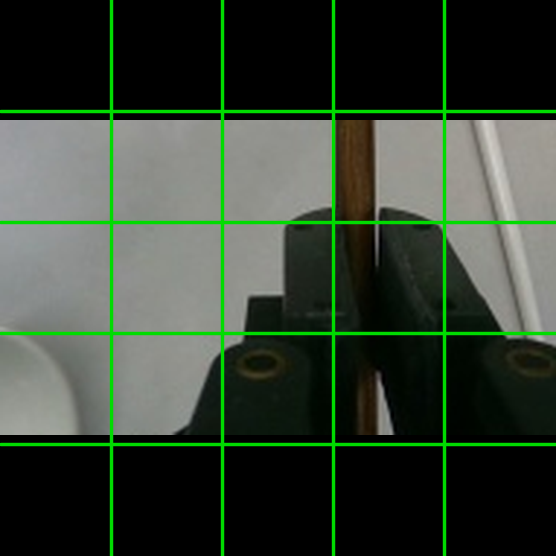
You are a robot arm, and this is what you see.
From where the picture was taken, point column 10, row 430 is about 17 cm away.
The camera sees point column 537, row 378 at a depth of 7 cm.
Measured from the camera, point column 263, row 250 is 18 cm away.
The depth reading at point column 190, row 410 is 17 cm.
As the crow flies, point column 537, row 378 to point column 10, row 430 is 14 cm.
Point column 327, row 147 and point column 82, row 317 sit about 8 cm from each other.
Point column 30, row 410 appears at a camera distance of 17 cm.
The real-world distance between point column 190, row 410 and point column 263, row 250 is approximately 5 cm.
